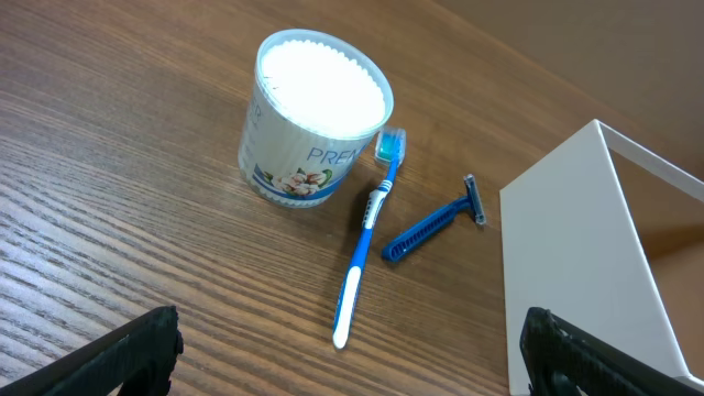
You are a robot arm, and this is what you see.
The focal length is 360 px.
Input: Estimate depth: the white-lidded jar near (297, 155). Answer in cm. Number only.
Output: 19.7
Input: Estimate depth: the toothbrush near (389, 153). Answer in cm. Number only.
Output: 29.8
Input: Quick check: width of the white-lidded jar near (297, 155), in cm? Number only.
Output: 7.0
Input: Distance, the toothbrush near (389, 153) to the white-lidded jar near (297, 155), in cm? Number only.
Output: 11.9
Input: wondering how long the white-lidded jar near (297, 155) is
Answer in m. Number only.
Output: 0.110
